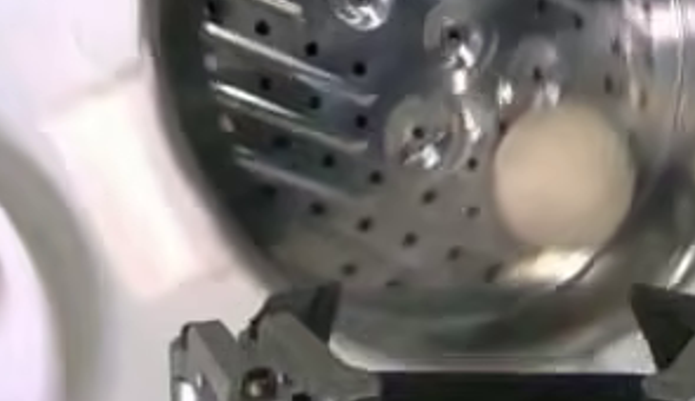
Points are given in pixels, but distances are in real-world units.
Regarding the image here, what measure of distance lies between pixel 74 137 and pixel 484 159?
19.2 cm

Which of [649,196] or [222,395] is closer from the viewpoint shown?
[222,395]

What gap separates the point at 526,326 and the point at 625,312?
0.044 meters

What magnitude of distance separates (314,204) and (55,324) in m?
0.185

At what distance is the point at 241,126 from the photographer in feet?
1.193

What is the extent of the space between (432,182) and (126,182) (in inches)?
5.90

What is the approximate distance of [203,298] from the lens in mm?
509

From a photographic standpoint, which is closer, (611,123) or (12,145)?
(611,123)

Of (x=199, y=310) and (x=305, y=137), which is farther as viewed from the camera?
(x=199, y=310)

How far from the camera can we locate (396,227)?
1.268 feet

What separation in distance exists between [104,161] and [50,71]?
8.06 inches

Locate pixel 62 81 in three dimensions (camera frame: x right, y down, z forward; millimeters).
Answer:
(-166, -71, 480)

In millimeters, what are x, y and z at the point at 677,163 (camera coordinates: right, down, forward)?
(170, -18, 385)

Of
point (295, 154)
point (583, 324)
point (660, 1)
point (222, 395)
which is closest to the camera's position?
point (222, 395)

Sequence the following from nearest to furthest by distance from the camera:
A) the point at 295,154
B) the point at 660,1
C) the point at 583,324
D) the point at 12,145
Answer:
the point at 583,324 → the point at 295,154 → the point at 660,1 → the point at 12,145

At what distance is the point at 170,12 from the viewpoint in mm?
317

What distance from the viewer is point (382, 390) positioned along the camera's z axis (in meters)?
0.165

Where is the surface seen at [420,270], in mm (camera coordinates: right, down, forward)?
(37, 34, 391)

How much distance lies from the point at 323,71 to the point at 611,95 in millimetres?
158

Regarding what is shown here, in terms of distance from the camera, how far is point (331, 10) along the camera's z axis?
0.366 metres

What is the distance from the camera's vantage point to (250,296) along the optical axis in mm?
516

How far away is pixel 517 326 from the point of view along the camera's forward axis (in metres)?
0.348

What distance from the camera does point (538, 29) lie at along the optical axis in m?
0.395
